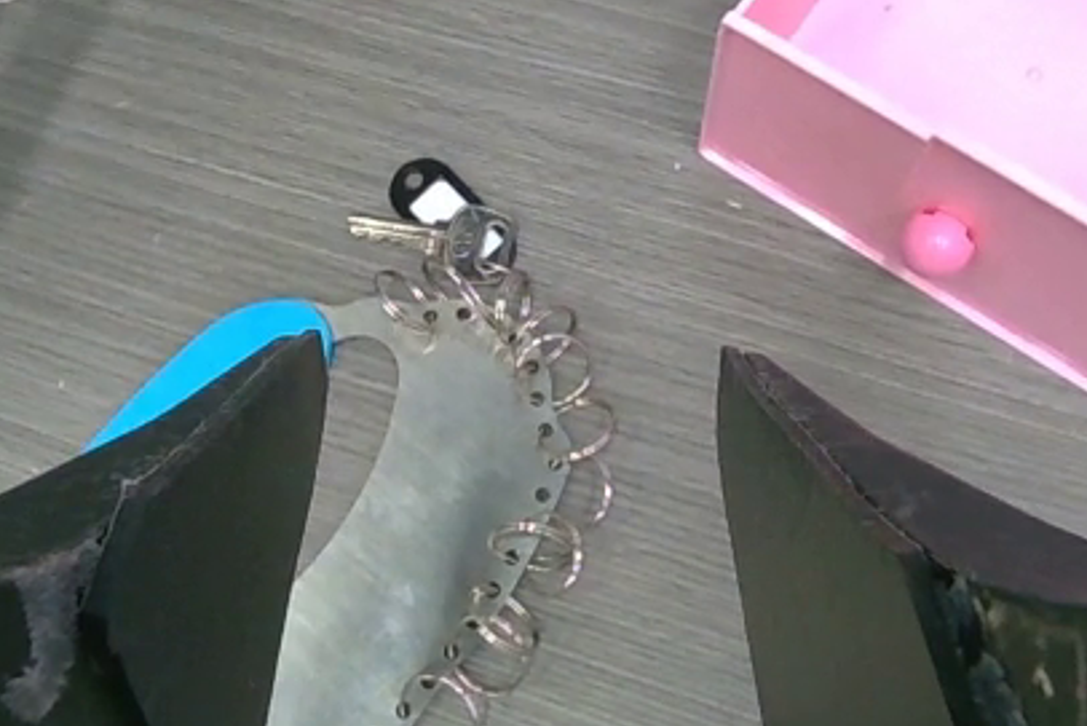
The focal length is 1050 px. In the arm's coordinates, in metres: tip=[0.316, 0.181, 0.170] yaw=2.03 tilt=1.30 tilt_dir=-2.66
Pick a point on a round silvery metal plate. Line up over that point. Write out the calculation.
Round silvery metal plate: pixel (389, 604)
Where the gripper would land: (563, 542)
Error right in the image ≈ -0.047 m
Error up in the image ≈ -0.017 m
Image right, in the arm's axes = (cos(yaw), sin(yaw)) = (cos(2.03), sin(2.03)) = (-0.443, 0.896)
Image up, in the arm's axes = (-sin(yaw), cos(yaw)) = (-0.896, -0.443)
Move = error right · image right + error up · image up = -0.047 · (-0.443, 0.896) + (-0.017) · (-0.896, -0.443) = (0.036, -0.035) m
Goal = tip + move = (0.316, 0.181) + (0.036, -0.035) = (0.352, 0.146) m
Distance to move = √(0.036² + (-0.035)²) = 0.050 m
Lined up before moving (within 0.02 m)? 0.050 ≥ 0.02, so no
